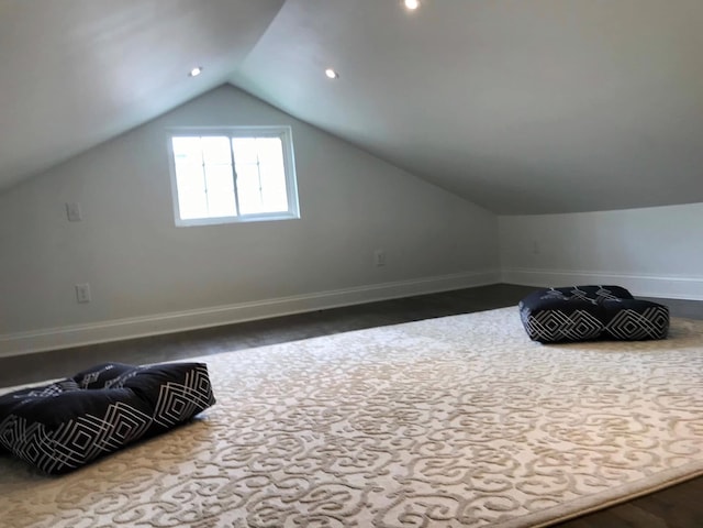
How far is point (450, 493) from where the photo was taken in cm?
146

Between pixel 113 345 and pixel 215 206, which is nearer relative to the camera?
pixel 113 345

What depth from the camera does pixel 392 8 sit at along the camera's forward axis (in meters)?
2.83

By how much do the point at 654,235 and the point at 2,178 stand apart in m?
4.76

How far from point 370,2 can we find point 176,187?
2480 millimetres

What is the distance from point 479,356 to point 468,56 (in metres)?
1.70

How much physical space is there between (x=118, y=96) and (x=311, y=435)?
2406 mm

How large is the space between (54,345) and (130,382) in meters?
2.49

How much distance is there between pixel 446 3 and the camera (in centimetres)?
267

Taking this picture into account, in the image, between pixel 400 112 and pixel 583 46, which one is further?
pixel 400 112

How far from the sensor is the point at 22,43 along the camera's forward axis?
72.6 inches

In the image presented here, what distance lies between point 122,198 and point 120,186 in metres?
0.10

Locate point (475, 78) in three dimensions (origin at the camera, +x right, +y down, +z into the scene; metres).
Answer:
(0.76, -1.14, 3.25)

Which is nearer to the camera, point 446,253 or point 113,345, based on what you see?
point 113,345

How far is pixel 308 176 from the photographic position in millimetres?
4992

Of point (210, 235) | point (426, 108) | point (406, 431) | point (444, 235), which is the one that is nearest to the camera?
point (406, 431)

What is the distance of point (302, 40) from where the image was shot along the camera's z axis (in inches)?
138

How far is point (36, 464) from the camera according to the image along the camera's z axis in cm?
181

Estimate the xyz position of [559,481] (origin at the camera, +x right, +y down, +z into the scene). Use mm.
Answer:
(580, 605, 1476)

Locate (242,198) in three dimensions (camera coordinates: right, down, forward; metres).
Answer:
(-1.00, -0.60, 4.86)

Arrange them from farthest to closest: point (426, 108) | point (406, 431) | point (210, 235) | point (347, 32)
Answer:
1. point (210, 235)
2. point (426, 108)
3. point (347, 32)
4. point (406, 431)

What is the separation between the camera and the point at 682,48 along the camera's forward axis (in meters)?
2.41

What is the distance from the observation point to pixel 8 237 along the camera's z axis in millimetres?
4020
